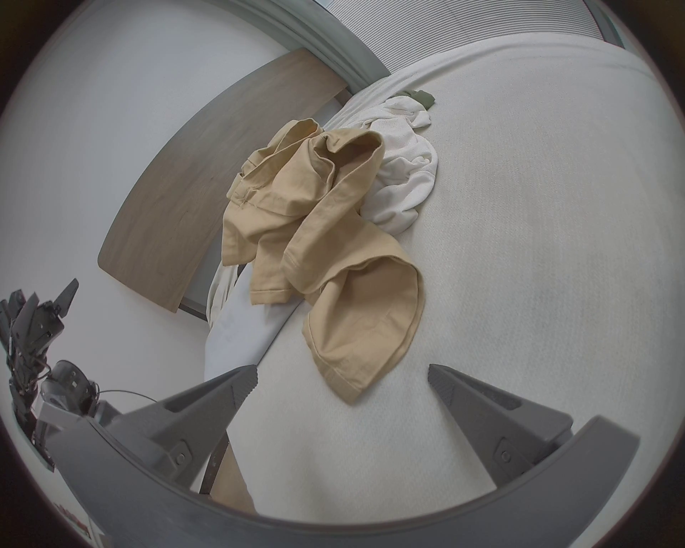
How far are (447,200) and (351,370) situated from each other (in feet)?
0.471

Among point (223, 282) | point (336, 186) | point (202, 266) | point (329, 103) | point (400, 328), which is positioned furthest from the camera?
point (329, 103)

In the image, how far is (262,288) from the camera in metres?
0.176

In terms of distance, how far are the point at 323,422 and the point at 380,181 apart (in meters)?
0.220

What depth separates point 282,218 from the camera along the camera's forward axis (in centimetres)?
15.4

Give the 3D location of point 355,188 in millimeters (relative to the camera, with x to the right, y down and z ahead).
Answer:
(11, -66, 135)

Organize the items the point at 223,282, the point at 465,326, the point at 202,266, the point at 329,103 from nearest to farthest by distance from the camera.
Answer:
1. the point at 465,326
2. the point at 223,282
3. the point at 202,266
4. the point at 329,103

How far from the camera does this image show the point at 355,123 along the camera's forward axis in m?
0.218

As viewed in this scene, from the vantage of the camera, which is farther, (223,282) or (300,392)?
(223,282)

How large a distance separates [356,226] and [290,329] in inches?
4.84

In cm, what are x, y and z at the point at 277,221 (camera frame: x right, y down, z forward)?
(-5.7, -4.8, 15.6)

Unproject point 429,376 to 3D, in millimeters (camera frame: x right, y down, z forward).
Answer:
(46, 54, 84)

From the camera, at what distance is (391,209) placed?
0.475ft

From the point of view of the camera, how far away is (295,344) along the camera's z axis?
170 millimetres

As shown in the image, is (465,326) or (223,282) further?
(223,282)

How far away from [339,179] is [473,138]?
14.6 cm

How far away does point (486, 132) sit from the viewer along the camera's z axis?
0.412 ft

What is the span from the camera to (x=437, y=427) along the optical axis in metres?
0.068

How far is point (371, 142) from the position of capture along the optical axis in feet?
0.408

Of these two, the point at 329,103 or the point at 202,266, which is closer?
the point at 202,266

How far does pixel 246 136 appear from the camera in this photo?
61.5 cm

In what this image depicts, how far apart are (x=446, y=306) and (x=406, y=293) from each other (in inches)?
1.00

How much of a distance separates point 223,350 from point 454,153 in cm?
35.7
